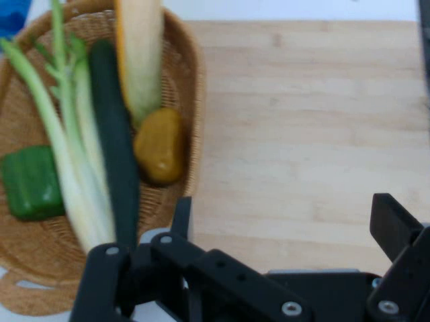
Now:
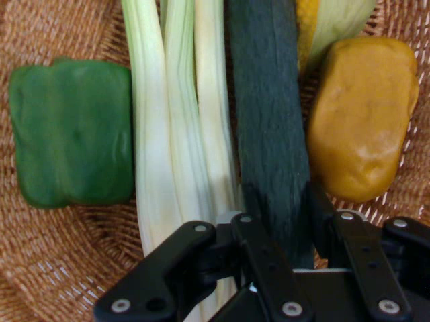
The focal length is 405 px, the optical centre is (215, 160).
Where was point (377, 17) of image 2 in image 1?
[174, 100]
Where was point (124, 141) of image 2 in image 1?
[53, 176]
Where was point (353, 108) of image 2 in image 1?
[151, 137]
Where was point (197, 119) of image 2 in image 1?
[86, 160]
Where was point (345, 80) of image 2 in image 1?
[147, 127]
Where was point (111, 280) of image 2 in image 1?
[63, 256]
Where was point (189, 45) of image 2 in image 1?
[76, 130]
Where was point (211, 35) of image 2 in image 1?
[87, 124]
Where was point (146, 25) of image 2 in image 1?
[55, 126]
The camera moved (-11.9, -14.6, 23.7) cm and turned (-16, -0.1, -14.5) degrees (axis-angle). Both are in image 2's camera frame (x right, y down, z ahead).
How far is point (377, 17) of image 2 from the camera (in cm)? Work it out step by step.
Same point in image 1: (174, 100)
Lens distortion: small
Corrected for the turn = (174, 100) rotated by (16, 0.1, 14.5) degrees = (204, -32)
Parallax in x = 204 - 377 = -173 px
Pixels from centre = 204 - 215 = -11 px
Depth = (focal length × move right - pixels from centre × move ahead) / parallax = (405 × (-11.9) - (-11) × 23.7) / (-173) = (-4819.5 - (-260.7)) / (-173) = -4558.8 / (-173) = 26.4 cm
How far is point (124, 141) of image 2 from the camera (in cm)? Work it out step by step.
Same point in image 1: (53, 176)
Lens distortion: small
Corrected for the turn = (53, 176) rotated by (16, 0.1, 14.5) degrees = (63, 19)
Parallax in y = 19 - 141 = -122 px
Pixels from centre = 19 - 160 = -141 px
Depth = (focal length × move down - pixels from centre × move ahead) / parallax = (405 × (-14.6) - (-141) × 23.7) / (-122) = (-5913 - (-3341.7)) / (-122) = -2571.3 / (-122) = 21.1 cm
